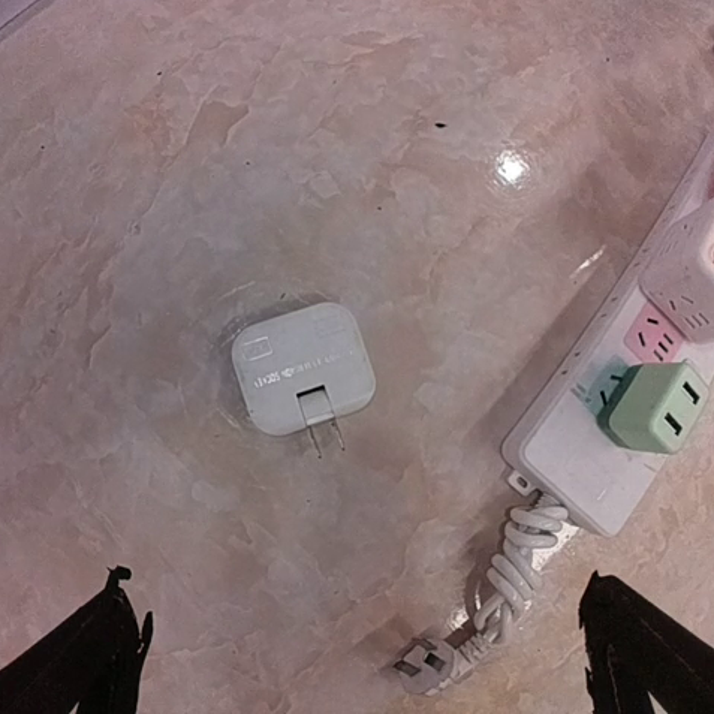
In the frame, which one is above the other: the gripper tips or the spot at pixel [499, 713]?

The gripper tips appear above the spot at pixel [499, 713] in the frame.

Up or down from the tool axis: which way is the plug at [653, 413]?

Move down.

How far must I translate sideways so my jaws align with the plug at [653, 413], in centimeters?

Estimate: 13.3 cm right.

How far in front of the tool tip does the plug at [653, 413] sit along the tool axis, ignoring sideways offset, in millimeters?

Roughly 113 mm ahead of the tips.

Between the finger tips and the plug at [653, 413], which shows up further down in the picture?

In the picture, the finger tips appear further down.

